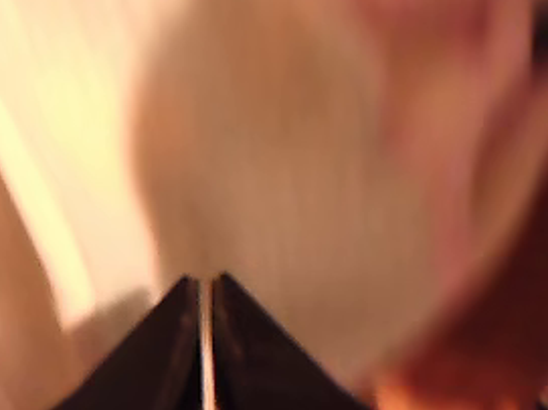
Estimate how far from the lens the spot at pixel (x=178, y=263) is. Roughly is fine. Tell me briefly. The distance between the lens and the spot at pixel (x=178, y=263) is 7 in.
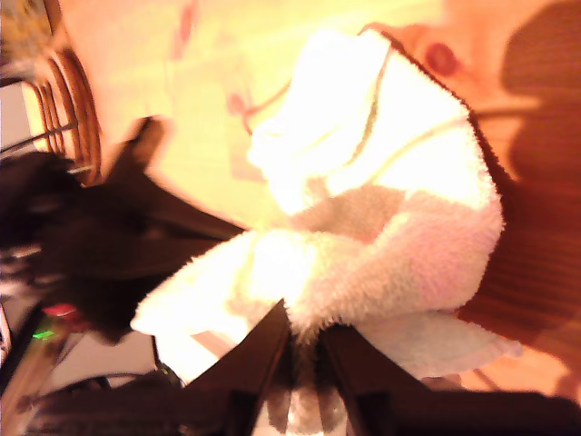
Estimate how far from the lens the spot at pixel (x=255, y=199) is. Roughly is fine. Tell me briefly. The distance between the lens and the spot at pixel (x=255, y=199) is 12 in.
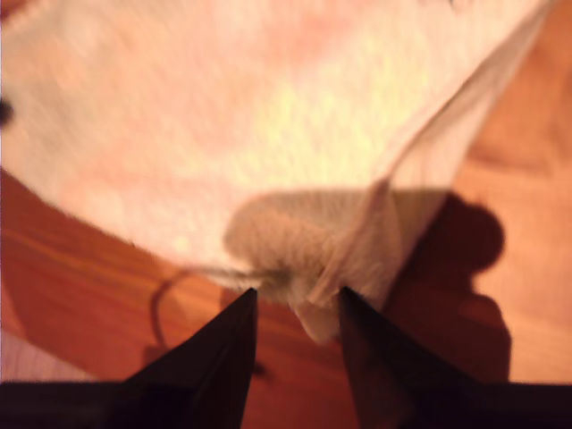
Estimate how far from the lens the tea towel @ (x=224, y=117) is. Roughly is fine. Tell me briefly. The distance between the lens and the tea towel @ (x=224, y=117) is 7 in.
